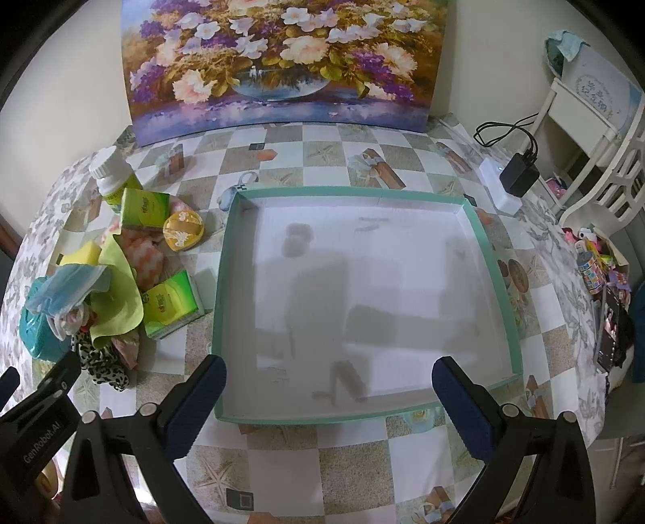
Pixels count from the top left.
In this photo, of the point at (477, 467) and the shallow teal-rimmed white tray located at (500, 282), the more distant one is the shallow teal-rimmed white tray located at (500, 282).
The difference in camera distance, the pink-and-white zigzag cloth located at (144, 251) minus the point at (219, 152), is -11.4 centimetres.
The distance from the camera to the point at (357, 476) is 16.4 centimetres.
